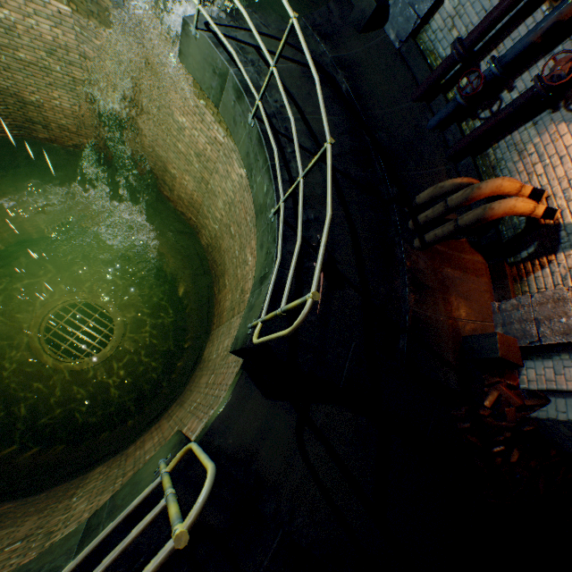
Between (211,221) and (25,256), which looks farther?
(25,256)

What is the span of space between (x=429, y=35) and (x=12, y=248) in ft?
46.9

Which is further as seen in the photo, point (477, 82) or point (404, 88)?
point (404, 88)

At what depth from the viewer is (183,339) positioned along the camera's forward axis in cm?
1245

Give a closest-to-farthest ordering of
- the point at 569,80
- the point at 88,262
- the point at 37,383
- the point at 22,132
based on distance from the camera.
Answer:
the point at 569,80
the point at 22,132
the point at 37,383
the point at 88,262

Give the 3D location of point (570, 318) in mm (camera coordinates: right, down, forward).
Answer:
(3307, 379, 3322)

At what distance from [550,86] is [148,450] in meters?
7.82

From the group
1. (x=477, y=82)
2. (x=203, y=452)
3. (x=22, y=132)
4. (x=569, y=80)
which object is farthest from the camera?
(x=22, y=132)

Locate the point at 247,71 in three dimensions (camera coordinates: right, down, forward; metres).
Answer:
(-0.54, -3.00, 4.00)

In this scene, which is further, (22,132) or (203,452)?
(22,132)

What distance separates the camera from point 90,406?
10852 millimetres

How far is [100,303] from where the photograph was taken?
39.3ft

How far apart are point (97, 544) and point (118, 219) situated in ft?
36.1

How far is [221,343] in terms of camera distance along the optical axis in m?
5.98

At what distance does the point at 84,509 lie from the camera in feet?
12.7

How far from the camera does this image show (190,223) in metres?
8.28

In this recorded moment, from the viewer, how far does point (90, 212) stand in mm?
10352

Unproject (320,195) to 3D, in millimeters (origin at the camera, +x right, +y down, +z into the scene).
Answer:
(474, -1251, 3943)

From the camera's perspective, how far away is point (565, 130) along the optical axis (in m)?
3.75

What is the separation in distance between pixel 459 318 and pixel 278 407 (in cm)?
288

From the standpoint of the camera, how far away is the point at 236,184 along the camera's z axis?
18.1 feet

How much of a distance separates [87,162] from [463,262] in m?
9.54

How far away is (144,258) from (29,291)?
4.26m
